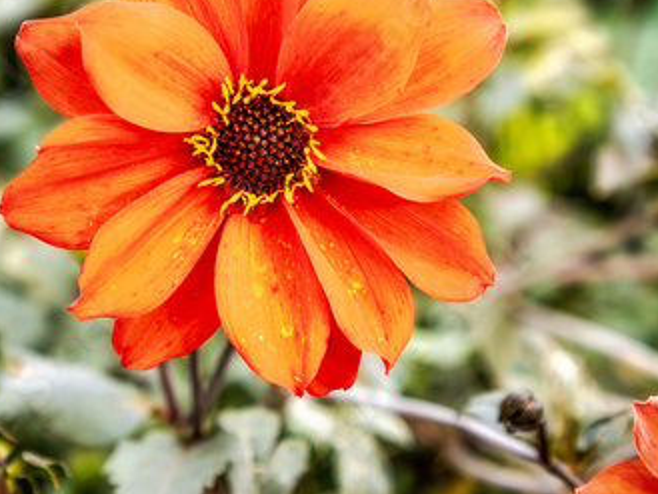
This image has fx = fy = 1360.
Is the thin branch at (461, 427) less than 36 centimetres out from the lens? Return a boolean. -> true
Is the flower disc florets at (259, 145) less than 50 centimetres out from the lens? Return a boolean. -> true
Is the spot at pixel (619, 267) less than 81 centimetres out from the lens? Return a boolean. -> true
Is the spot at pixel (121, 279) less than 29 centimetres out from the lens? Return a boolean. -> true
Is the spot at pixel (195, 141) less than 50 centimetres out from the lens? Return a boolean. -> true
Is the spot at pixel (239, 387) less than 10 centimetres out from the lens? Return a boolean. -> false
